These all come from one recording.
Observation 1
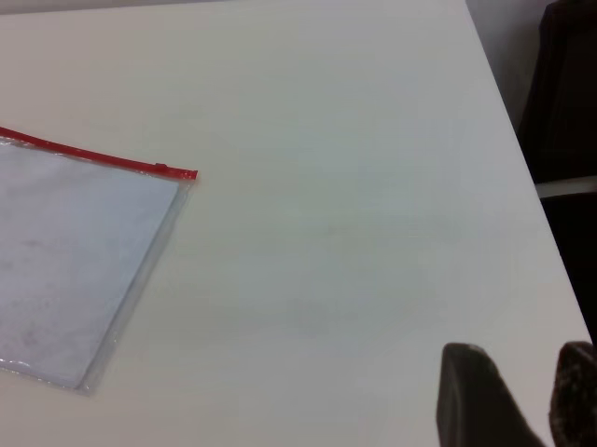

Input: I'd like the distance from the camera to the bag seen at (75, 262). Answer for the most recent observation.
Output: The depth at the bag seen at (75, 262) is 53.2 cm.
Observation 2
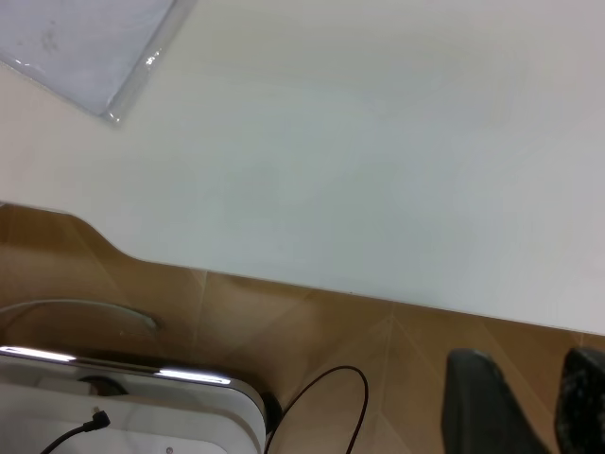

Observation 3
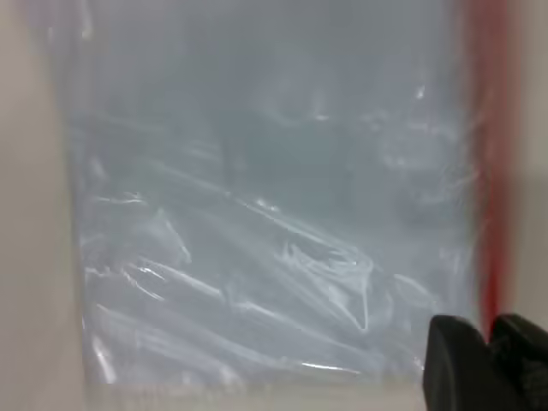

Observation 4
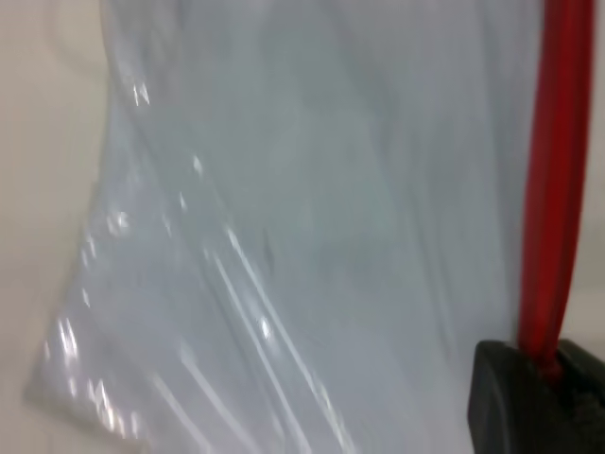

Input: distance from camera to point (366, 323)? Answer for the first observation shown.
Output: The depth at point (366, 323) is 49.9 cm.
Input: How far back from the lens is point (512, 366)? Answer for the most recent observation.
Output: Point (512, 366) is at a depth of 11.3 cm.
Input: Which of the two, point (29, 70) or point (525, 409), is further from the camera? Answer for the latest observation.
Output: From the camera's viewpoint, the farther of point (29, 70) and point (525, 409) is point (29, 70).
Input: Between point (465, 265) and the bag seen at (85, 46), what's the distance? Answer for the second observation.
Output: The actual distance between point (465, 265) and the bag seen at (85, 46) is close to 31.7 cm.
